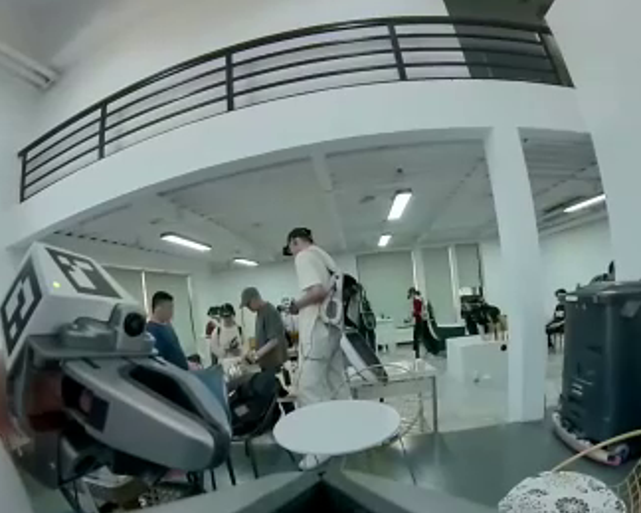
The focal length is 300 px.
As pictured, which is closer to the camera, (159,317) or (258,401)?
(258,401)

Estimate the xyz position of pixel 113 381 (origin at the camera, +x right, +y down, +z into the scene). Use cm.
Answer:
(-11.2, 6.0, 13.2)

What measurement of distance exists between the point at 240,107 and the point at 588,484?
3.146m

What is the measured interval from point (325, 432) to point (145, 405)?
1086 mm

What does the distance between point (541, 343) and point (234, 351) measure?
321.0cm

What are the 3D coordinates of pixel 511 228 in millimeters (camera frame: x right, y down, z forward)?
(1413, -265, 2055)

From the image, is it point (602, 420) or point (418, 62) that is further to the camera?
point (418, 62)

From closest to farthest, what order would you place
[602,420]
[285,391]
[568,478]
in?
[568,478] → [602,420] → [285,391]

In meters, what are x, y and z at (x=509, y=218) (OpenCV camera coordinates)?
(1.403, -0.339, 2.072)

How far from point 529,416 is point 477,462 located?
821 millimetres

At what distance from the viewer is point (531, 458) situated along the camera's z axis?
129.2 cm

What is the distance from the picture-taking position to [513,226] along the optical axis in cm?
205.0

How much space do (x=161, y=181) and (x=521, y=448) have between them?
3.476 metres

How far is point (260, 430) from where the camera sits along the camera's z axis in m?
1.755

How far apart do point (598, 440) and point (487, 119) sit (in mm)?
2401

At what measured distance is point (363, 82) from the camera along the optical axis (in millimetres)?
2415

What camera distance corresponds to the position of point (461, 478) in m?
1.305

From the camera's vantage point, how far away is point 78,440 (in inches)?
5.26

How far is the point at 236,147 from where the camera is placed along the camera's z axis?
8.154 feet

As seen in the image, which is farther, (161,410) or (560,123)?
(560,123)

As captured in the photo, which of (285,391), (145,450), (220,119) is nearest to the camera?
(145,450)

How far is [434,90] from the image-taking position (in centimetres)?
227.8

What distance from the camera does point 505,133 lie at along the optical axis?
214.5cm
